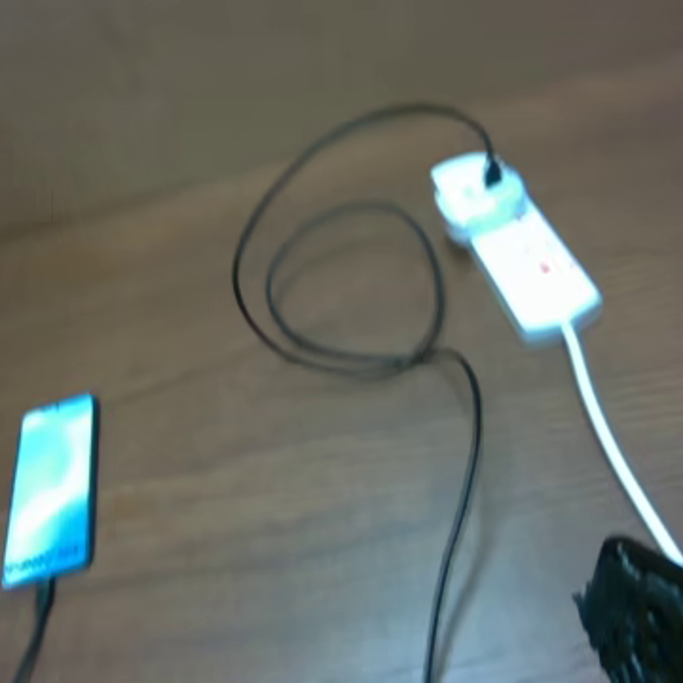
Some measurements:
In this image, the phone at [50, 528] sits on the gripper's left.
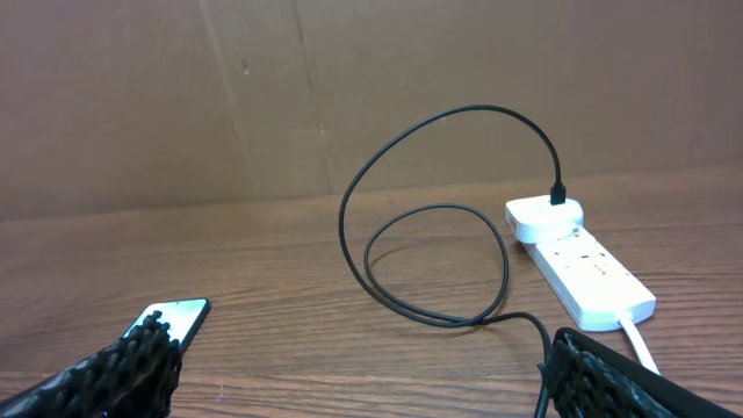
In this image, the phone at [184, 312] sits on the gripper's left.
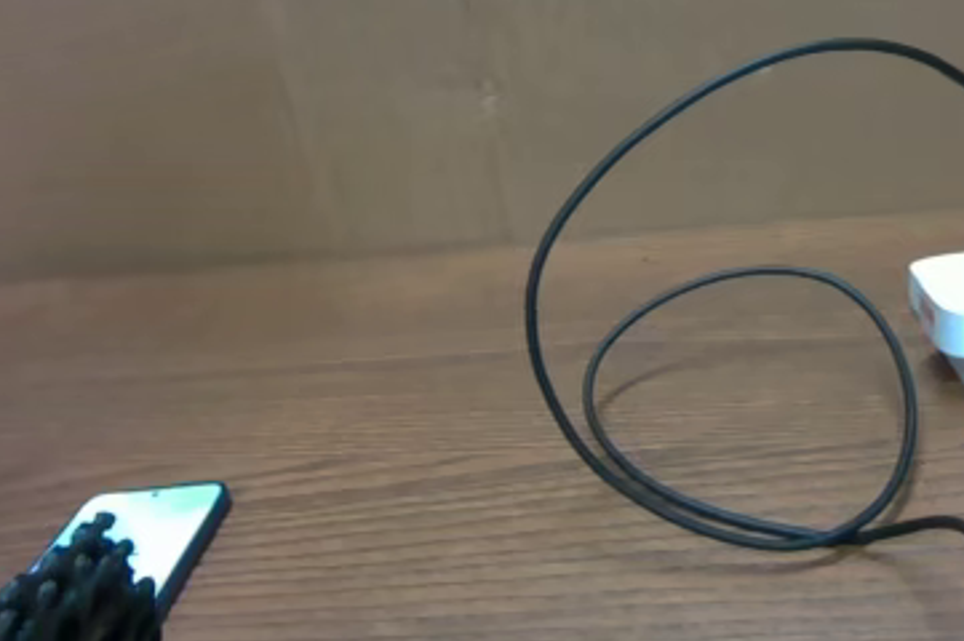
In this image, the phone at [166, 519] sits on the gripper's left.
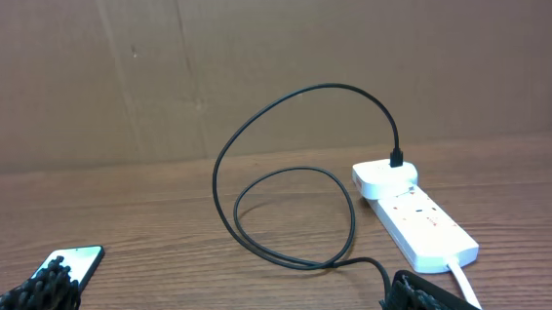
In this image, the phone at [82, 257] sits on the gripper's left.
